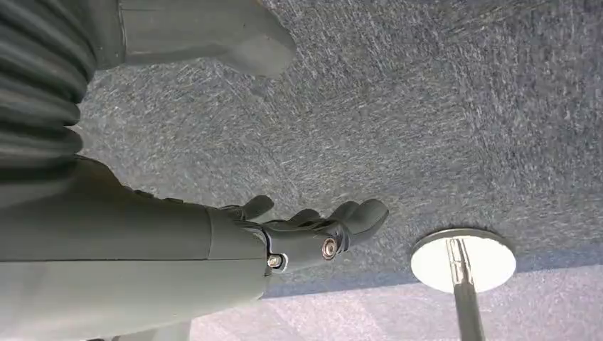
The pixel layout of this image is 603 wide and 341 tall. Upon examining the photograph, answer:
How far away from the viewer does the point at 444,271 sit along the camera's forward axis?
962 millimetres

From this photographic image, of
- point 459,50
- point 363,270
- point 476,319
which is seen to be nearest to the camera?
point 459,50

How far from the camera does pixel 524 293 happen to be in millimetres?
1017

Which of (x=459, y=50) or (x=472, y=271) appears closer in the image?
(x=459, y=50)

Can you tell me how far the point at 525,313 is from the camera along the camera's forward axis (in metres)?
1.087

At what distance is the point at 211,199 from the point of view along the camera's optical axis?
101.7 centimetres

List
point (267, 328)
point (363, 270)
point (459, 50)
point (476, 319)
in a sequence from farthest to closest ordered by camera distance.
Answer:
point (267, 328) → point (363, 270) → point (476, 319) → point (459, 50)

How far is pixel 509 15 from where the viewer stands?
54.0 centimetres

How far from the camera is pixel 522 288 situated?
1002mm

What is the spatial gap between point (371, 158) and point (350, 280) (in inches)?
22.56

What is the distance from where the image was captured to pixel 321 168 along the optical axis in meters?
0.839

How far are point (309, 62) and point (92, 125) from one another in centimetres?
68.4

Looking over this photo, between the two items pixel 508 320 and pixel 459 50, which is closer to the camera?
pixel 459 50

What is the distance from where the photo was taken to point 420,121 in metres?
0.699

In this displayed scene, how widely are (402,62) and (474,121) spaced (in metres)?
0.215

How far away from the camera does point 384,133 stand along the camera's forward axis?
73.6 cm

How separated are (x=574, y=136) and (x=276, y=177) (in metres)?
0.706

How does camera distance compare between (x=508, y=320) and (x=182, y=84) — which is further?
(x=508, y=320)

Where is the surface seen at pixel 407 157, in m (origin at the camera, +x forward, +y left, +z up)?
(0.766, -0.264, 0.038)

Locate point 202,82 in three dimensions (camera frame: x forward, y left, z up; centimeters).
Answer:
(74.2, 24.1, 21.8)

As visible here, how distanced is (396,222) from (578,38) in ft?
1.895

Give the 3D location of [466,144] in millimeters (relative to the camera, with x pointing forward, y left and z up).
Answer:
(713, -384, 66)

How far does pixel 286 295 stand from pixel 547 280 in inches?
36.55
